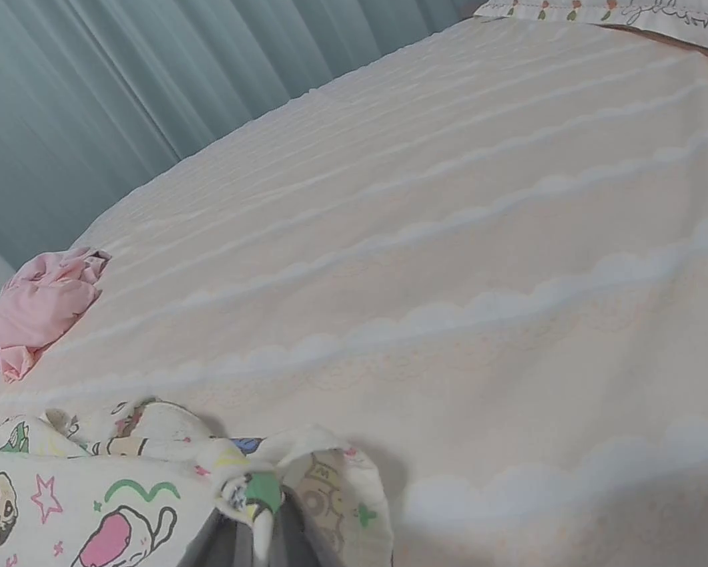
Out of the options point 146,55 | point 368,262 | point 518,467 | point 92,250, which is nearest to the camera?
point 518,467

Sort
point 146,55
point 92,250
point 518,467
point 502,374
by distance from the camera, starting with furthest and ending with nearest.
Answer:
point 146,55, point 92,250, point 502,374, point 518,467

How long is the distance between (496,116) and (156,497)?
1.202 ft

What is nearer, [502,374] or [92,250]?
[502,374]

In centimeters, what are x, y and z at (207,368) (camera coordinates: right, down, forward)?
(-8.6, 5.1, 18.8)

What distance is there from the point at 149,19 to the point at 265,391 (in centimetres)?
156.2

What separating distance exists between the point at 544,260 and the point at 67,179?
201.5cm

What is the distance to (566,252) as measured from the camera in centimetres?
15.9

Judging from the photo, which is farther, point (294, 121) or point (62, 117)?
point (62, 117)

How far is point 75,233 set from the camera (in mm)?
1546

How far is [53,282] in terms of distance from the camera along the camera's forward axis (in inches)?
14.47

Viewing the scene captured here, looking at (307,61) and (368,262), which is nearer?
(368,262)

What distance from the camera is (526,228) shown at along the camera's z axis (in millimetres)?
181

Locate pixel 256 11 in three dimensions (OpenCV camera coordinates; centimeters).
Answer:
(-29.1, -102.2, 107.0)

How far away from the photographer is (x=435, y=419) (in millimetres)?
123

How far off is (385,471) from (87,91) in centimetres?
179.3

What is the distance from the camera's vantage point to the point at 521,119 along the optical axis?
0.922 ft

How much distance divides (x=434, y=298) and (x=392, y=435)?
70mm

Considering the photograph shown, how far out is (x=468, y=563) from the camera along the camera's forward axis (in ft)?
0.273

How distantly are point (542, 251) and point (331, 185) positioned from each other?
0.674 ft

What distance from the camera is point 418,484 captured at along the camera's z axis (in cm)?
10.6

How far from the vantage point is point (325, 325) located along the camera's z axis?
18.1cm

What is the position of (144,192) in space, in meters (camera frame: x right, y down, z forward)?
(-0.697, -0.329, 1.018)
